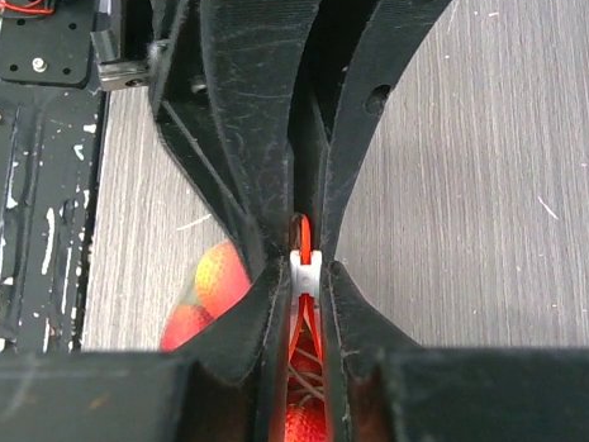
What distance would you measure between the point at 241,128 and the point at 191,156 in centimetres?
5.5

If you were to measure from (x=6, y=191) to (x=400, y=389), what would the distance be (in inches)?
16.44

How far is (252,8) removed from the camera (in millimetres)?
88

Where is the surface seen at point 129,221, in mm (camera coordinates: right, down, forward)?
(-127, 0, 390)

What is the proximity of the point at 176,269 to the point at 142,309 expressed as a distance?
0.127 feet

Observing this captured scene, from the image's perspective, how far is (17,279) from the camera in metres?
0.375

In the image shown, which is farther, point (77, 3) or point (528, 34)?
point (528, 34)

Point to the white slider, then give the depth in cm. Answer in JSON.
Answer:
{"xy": [308, 270], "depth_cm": 14.3}

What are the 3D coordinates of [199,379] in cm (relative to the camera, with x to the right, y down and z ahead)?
(-0.8, 1.3, 4.1)

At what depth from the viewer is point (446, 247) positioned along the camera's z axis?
40.7cm

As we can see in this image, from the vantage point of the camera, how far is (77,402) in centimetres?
3.3

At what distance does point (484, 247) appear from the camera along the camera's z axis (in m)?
0.410

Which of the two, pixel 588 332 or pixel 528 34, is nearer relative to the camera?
pixel 588 332

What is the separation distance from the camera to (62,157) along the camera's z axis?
1.291 feet

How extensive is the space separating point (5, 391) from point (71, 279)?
37.7cm

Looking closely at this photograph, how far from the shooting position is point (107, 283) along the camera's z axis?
0.381 metres

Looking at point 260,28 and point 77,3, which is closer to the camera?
point 260,28

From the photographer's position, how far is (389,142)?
419 mm
